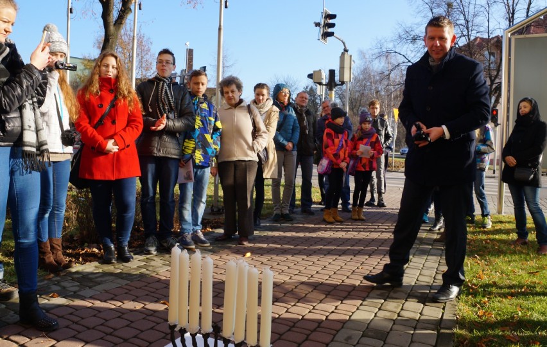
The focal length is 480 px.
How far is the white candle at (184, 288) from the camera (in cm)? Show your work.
Opposite edges: (184, 249), (183, 328)
Actual span ≈ 38.6 cm
Apparent span = sqrt((184 - 183)^2 + (328 - 249)^2) = 79 px
Distance = focal length * actual span / apparent span = 480 * 38.6 / 79 = 234.5 cm
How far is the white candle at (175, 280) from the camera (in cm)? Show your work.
Opposite edges: (176, 245), (172, 325)
Actual span ≈ 40.5 cm
Apparent span = sqrt((176 - 172)^2 + (325 - 245)^2) = 80 px
Distance = focal length * actual span / apparent span = 480 * 40.5 / 80 = 243.0 cm
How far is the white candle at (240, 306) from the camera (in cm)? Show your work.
Opposite edges: (243, 261), (239, 342)
Actual span ≈ 36.6 cm
Apparent span = sqrt((243 - 239)^2 + (342 - 261)^2) = 81 px
Distance = focal length * actual span / apparent span = 480 * 36.6 / 81 = 216.9 cm
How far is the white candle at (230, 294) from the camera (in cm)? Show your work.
Opposite edges: (232, 260), (227, 339)
Actual span ≈ 35.6 cm
Apparent span = sqrt((232 - 227)^2 + (339 - 260)^2) = 79 px
Distance = focal length * actual span / apparent span = 480 * 35.6 / 79 = 216.3 cm
